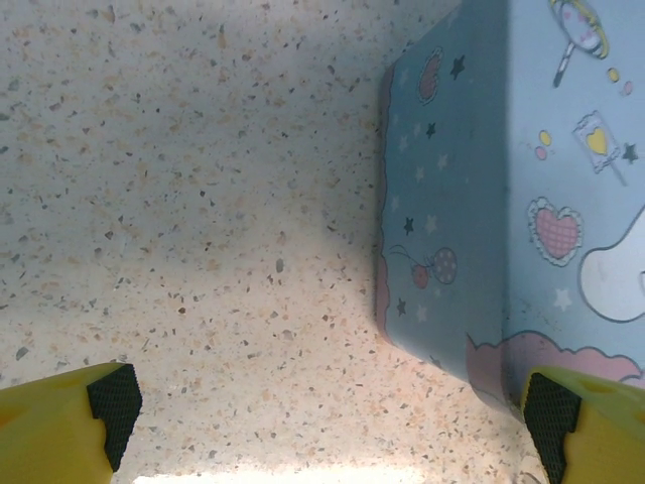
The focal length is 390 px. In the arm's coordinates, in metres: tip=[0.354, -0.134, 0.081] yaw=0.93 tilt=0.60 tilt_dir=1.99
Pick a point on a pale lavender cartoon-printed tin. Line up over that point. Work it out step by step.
Pale lavender cartoon-printed tin: at (511, 264)
Going straight down, the gripper lands at: (274, 332)
Offset right in the image ≈ 0.046 m
Offset up in the image ≈ 0.029 m
Image right, in the arm's axes = (cos(yaw), sin(yaw)) = (cos(0.93), sin(0.93)) = (0.598, 0.802)
Image up, in the arm's axes = (-sin(yaw), cos(yaw)) = (-0.802, 0.598)
Move = offset right × image right + offset up × image up = 0.046 × (0.598, 0.802) + 0.029 × (-0.802, 0.598) = (0.004, 0.054) m
New position = tip + move = (0.354, -0.134) + (0.004, 0.054) = (0.358, -0.080) m
Distance to move = √(0.004² + 0.054²) = 0.054 m
Lined up before the move (within 0.02 m)? 0.054 ≥ 0.02, so no
